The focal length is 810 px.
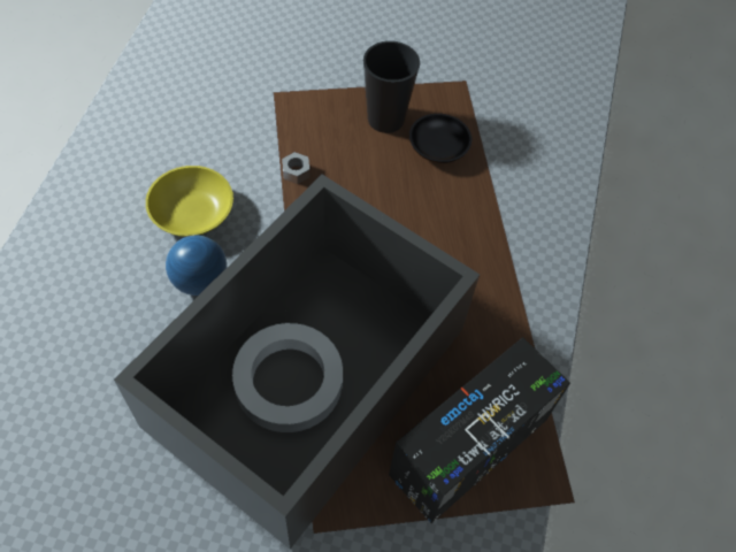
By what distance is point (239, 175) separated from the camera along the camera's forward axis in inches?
39.49

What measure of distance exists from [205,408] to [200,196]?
0.275m

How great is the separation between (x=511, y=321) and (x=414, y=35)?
466 millimetres

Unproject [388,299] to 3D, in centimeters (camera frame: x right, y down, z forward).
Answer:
(2.3, 2.7, 91.8)

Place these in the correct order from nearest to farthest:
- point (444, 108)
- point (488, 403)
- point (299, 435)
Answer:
point (488, 403) < point (299, 435) < point (444, 108)

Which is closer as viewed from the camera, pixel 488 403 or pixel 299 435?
pixel 488 403

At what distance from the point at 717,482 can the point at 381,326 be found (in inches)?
44.55

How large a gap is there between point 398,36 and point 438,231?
335 millimetres

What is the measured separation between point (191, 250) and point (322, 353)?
179 millimetres

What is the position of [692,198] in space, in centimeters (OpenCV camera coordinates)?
(83.4, -19.9, 207.9)

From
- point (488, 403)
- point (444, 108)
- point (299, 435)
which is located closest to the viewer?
point (488, 403)

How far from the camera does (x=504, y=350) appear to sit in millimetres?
895

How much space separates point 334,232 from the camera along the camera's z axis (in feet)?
2.977

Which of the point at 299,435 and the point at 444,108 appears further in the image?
the point at 444,108

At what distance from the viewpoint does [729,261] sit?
198.3cm

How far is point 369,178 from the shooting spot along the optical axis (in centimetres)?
100.9

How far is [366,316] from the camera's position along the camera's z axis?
2.969ft

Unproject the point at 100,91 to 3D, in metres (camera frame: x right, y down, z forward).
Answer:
(-0.351, -0.242, 1.063)

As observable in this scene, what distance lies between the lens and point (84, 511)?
2.572 ft

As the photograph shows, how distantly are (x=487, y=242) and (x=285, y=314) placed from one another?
257 mm

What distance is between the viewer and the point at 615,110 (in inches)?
87.56

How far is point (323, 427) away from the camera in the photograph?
2.742 ft
